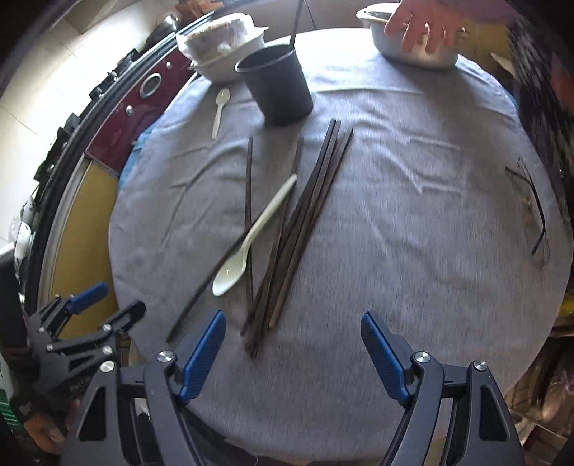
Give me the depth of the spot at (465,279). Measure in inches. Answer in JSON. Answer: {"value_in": 6.1}
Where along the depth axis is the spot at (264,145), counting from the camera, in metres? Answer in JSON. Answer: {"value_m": 0.269}
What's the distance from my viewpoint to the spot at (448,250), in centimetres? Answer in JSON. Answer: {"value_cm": 16.8}
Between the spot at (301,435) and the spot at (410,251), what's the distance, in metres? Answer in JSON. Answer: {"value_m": 0.204}
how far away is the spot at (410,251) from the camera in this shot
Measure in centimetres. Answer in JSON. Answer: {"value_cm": 18.0}
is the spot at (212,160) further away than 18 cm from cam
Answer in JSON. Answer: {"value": true}
